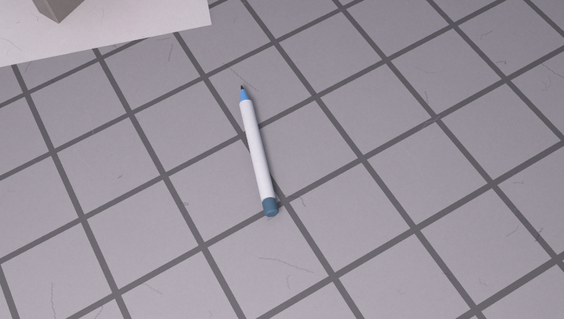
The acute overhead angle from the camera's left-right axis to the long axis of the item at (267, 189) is 77 degrees.
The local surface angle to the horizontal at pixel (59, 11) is 90 degrees.
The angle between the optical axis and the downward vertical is 30 degrees.
